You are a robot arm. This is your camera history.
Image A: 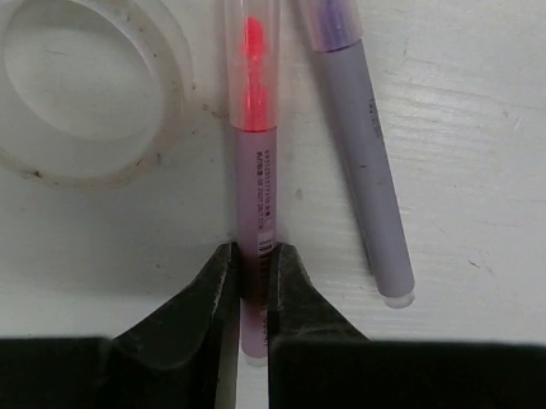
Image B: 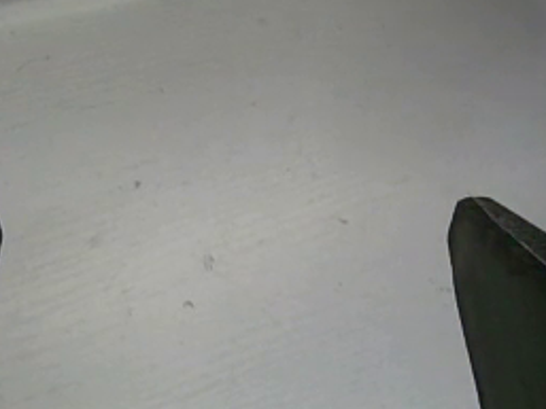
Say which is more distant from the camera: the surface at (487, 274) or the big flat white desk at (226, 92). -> the big flat white desk at (226, 92)
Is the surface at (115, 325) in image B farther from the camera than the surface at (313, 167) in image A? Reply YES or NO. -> YES
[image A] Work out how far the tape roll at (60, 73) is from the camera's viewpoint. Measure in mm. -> 123 millimetres
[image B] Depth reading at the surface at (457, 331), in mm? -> 386 millimetres
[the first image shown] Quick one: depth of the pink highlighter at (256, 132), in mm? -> 124 millimetres
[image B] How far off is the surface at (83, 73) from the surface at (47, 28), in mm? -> 27 millimetres
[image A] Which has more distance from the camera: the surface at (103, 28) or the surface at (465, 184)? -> the surface at (465, 184)
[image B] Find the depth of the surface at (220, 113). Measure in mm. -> 379 millimetres
